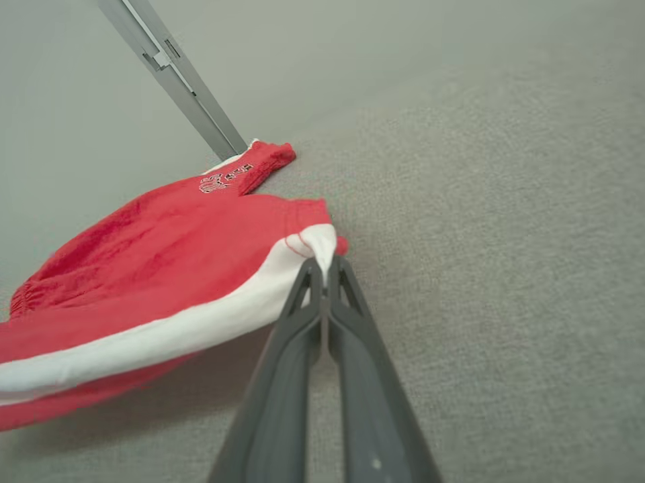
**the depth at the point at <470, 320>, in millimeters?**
150 millimeters

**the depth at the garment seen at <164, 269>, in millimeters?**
255 millimeters

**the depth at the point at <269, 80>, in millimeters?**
638 millimeters

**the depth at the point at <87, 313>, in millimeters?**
198 millimeters

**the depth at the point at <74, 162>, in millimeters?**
727 millimeters

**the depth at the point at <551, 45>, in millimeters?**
275 millimeters

